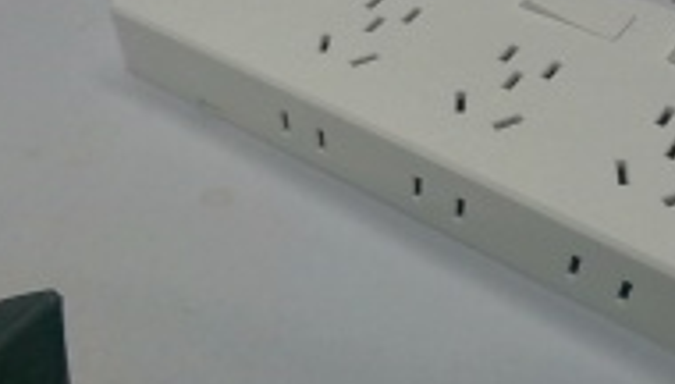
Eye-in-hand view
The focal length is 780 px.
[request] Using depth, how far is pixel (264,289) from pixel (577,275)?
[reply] They're about 3.0 inches apart.
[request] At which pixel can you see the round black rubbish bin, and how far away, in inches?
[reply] I'd need a view that shows the round black rubbish bin, and this one doesn't.
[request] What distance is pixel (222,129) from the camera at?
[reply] The depth is 9.2 inches.
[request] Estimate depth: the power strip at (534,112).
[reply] 7.6 inches from the camera.
